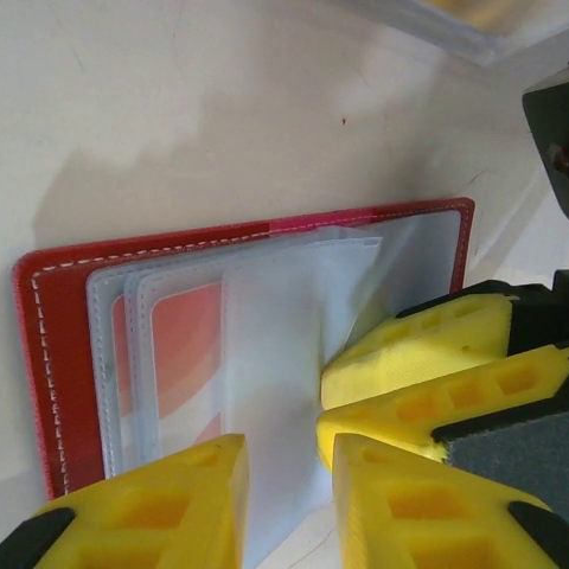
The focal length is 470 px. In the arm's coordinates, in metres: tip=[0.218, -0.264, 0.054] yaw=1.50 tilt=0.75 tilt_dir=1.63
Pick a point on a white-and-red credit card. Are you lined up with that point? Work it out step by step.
White-and-red credit card: at (181, 357)
Where the gripper would land if it went straight down: (203, 392)
Offset right in the picture ≈ -0.005 m
Offset up in the picture ≈ 0.012 m
Picture right, in the arm's axes = (cos(yaw), sin(yaw)) = (cos(1.50), sin(1.50)) = (0.071, 0.997)
Picture up, in the arm's axes = (-sin(yaw), cos(yaw)) = (-0.997, 0.071)
Move = offset right × picture right + offset up × picture up = -0.005 × (0.071, 0.997) + 0.012 × (-0.997, 0.071) = (-0.012, -0.004) m
New position = tip + move = (0.218, -0.264) + (-0.012, -0.004) = (0.206, -0.268) m
Distance to move = √((-0.012)² + (-0.004)²) = 0.013 m
Lined up (within 0.02 m)? 0.013 < 0.02, so yes
